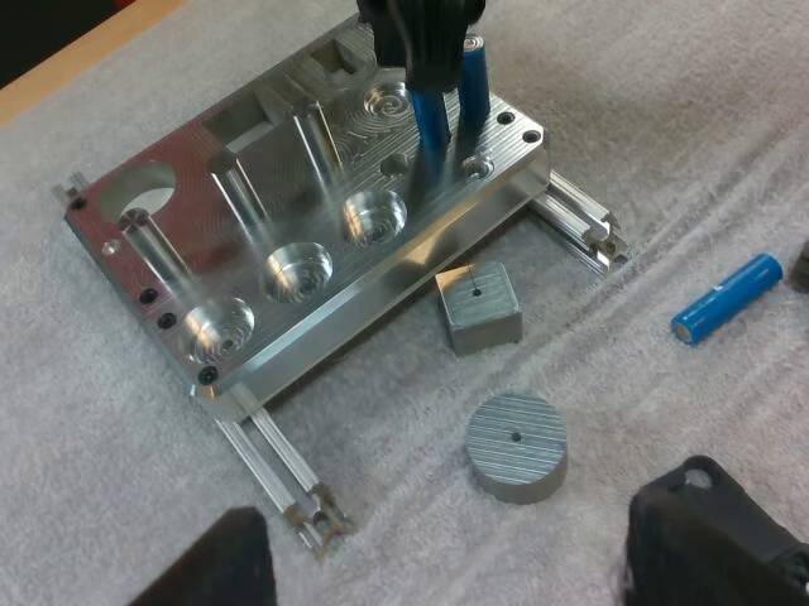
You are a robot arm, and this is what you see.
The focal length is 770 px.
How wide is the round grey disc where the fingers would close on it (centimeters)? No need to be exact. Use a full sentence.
The round grey disc measures 5 centimeters across.
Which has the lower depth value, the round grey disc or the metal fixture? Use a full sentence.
Measured from the camera, the closer of the round grey disc and the metal fixture is the round grey disc.
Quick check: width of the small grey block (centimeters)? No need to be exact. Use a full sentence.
The real-world width of the small grey block is close to 4 centimeters.
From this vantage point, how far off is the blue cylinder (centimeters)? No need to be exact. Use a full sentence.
Looking through the camera, the blue cylinder is about 44 centimeters away.
